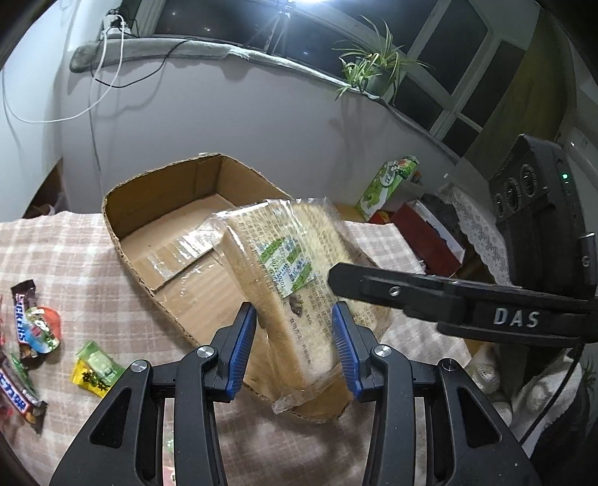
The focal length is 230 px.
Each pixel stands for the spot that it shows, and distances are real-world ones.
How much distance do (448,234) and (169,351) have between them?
966 millimetres

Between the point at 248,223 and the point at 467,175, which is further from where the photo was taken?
the point at 467,175

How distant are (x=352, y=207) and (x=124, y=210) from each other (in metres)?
0.87

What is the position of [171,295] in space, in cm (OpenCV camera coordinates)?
(-11.2, 4.3, 18.4)

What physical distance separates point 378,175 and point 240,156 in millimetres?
531

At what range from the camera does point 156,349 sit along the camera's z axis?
15.2 cm

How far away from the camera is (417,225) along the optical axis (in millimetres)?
709

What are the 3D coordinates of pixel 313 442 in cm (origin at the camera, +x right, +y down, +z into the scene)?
(1.6, 16.5, 14.3)

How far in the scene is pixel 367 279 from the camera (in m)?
0.11

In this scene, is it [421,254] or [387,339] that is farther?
[421,254]

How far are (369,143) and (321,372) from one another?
2.560 ft

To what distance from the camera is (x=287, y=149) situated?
2.128ft

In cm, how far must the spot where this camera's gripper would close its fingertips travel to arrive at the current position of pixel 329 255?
3.9

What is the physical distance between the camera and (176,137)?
0.50m

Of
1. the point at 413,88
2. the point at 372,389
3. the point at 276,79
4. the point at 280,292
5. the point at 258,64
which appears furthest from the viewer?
the point at 413,88

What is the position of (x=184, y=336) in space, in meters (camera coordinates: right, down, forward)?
(-0.094, 0.075, 0.170)

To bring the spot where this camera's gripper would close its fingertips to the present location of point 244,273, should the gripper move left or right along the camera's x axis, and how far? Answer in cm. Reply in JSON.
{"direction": "left", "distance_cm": 2.6}

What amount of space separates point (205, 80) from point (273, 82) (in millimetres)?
171

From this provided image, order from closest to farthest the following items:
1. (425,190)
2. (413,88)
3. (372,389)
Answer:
(372,389) → (425,190) → (413,88)

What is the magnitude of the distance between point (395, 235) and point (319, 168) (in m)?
0.42

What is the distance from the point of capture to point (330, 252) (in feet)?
0.47

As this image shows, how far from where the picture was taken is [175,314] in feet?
0.58

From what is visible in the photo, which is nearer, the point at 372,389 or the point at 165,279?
the point at 372,389

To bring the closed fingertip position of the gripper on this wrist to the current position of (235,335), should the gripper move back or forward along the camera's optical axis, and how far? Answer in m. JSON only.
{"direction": "back", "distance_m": 0.040}

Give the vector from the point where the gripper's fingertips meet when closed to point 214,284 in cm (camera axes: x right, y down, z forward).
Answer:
(-7.7, 0.0, 8.0)

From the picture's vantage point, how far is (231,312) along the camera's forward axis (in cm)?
20.0

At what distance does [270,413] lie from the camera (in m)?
0.15
